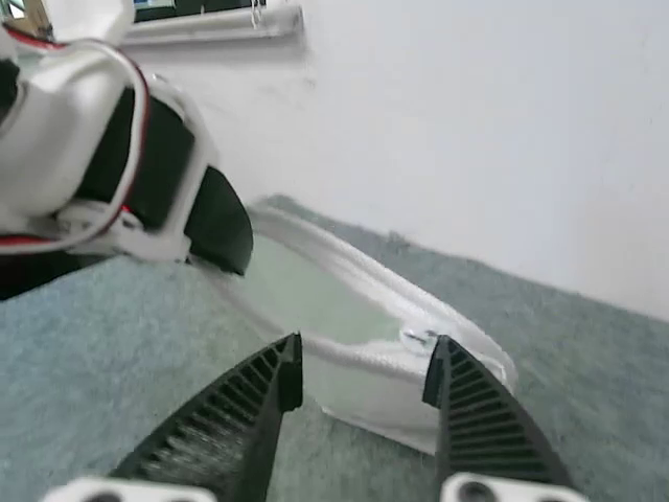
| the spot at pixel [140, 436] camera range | 35.2 cm. |
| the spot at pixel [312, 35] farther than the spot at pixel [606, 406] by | 21.7 cm. |
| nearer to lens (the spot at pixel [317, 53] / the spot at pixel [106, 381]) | The spot at pixel [106, 381]. |
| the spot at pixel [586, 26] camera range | 36.3 cm. |
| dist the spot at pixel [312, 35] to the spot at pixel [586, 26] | 31.9 cm. |
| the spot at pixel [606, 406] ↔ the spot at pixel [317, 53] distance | 48.0 cm. |
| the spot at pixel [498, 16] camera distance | 40.8 cm. |
